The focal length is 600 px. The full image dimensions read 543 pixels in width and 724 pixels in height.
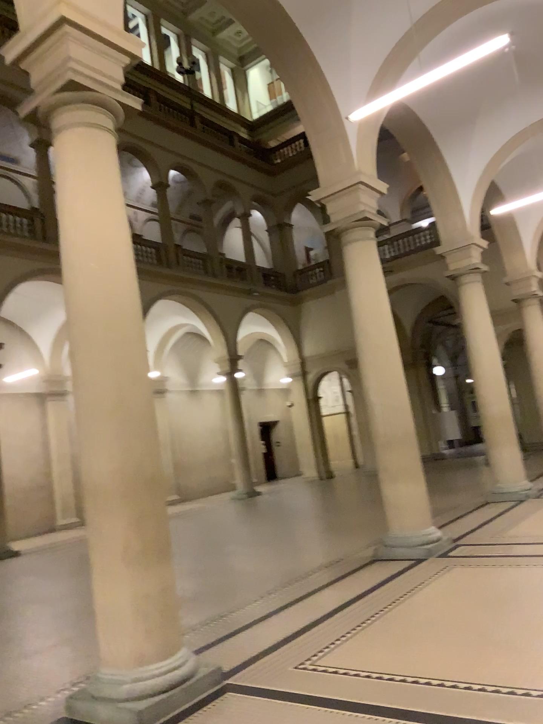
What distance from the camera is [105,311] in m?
4.06

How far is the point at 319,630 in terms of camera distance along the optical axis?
181 inches

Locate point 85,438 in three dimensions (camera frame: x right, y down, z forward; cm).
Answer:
(-122, 55, 397)

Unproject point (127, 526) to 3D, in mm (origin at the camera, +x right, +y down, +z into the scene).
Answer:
(-913, 1098, 3850)

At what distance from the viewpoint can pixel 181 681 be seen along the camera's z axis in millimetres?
3801

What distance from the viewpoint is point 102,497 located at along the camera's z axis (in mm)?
3891

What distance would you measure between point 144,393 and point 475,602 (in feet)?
10.1

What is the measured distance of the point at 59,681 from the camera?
428 centimetres

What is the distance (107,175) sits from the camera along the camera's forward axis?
4277 millimetres

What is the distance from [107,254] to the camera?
416 centimetres

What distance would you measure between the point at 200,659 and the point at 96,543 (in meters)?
1.20

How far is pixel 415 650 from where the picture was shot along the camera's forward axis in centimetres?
396

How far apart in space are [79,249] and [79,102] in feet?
3.68

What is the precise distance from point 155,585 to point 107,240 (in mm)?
2322

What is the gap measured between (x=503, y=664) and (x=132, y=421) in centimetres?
272

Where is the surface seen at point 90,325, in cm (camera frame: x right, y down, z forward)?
(-120, -19, 403)

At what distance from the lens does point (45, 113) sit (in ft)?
14.4
